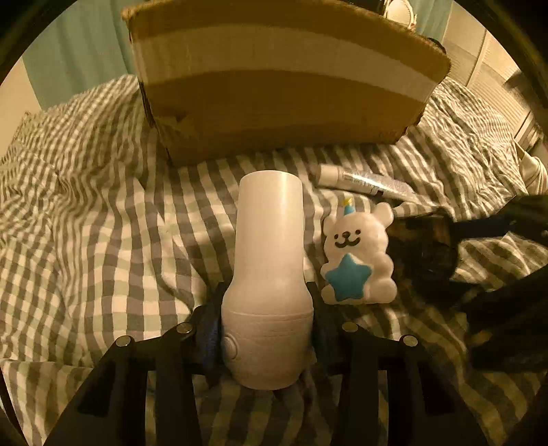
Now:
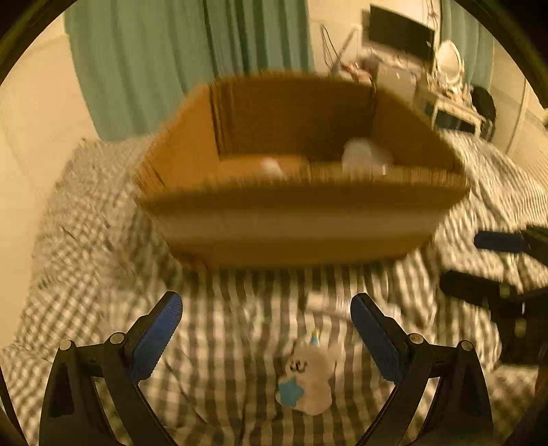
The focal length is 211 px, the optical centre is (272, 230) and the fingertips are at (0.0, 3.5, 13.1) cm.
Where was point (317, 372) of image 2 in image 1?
[374, 241]
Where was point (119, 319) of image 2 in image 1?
[78, 251]
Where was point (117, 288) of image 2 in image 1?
[73, 217]
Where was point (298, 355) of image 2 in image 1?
[340, 227]
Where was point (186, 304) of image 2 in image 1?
[168, 204]
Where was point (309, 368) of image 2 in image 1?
[363, 236]
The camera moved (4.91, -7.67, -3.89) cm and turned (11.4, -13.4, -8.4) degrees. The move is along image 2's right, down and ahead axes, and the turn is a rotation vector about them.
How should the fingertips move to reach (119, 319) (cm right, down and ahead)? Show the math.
In image 1: (78, 251)
Lens distortion: too large to triangulate
Estimated depth ~ 18.0 cm
Right of the camera ~ -17.6 cm
Down from the camera ~ 10.3 cm
Offset = (right, down, depth) - fingertips = (-17.6, 10.3, 18.0) - (0.0, 3.5, 13.1) = (-17.6, 6.8, 4.9) cm
Is that point where the fingertips would close? no
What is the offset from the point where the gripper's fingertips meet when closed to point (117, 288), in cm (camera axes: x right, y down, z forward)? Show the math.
In image 1: (73, 217)
Lens distortion: too large to triangulate
Estimated depth ~ 21.0 cm
Right of the camera ~ -19.8 cm
Down from the camera ~ 7.5 cm
Offset = (right, down, depth) - fingertips = (-19.8, 7.5, 21.0) - (0.0, 3.5, 13.1) = (-19.8, 4.0, 7.9) cm
Is that point where the fingertips would close? no
